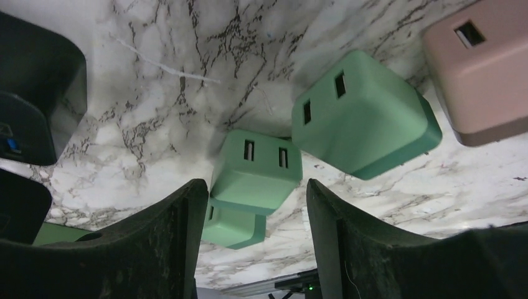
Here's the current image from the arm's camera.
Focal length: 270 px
Question: If the arm adds an item to the left end of the row formed by the teal plug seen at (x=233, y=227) and the green socket strip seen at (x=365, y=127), which one does it go next to, the green socket strip or the teal plug?
(A) the teal plug (B) the green socket strip
Answer: A

Question: If the camera had to face the green socket strip squarely, which way would it rotate, left or right?
(A) right (B) left
Answer: A

Question: Towing the teal plug and the green socket strip away from the lens together, is the green socket strip the trailing one?
(A) yes (B) no
Answer: A

Question: To make 'the teal plug is ___ the camera than the green socket strip' true, which would you put in the blank, farther from or closer to?
(A) farther from (B) closer to
Answer: A

Question: Tearing strips off a print of this image starting at its bottom, which of the teal plug or the green socket strip is torn away first?
(A) the green socket strip (B) the teal plug
Answer: B

Question: Turn the image a quarter turn counterclockwise. Which of the green socket strip or the teal plug would then be further right?
(A) the green socket strip (B) the teal plug
Answer: B

